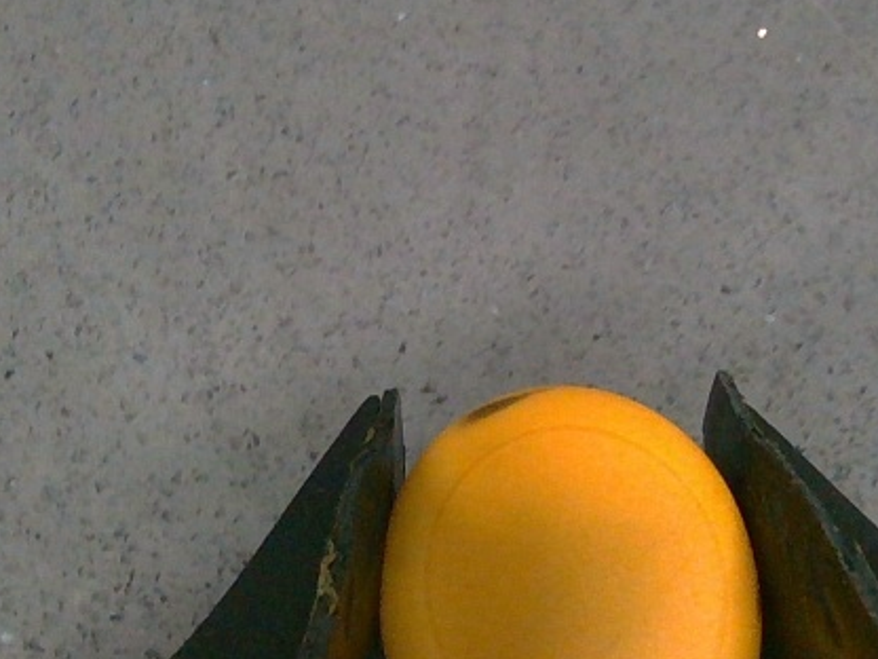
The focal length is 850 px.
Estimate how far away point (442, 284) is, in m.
0.241
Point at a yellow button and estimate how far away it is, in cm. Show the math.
Pixel: (573, 577)
Edges: (387, 558), (752, 558)
Span in the image = 752 - 387 = 365 px
Actual span ≈ 3.5 cm
Depth = focal length · actual span / span in the image = 850 · 3.5 / 365 = 8.2 cm
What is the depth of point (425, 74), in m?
0.286
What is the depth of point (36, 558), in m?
0.191
